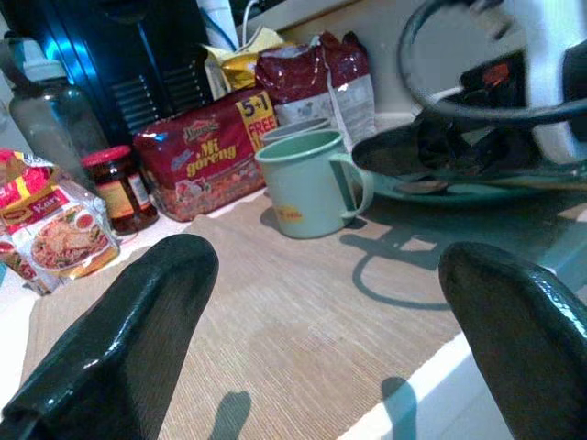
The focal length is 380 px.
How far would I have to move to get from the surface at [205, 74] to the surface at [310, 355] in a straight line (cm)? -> 57 cm.
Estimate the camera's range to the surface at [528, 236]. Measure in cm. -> 26 cm.
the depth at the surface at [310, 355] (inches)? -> 8 in.
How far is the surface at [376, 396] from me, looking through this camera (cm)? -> 18 cm.
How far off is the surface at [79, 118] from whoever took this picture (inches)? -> 19 in.
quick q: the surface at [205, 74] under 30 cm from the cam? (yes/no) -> No.
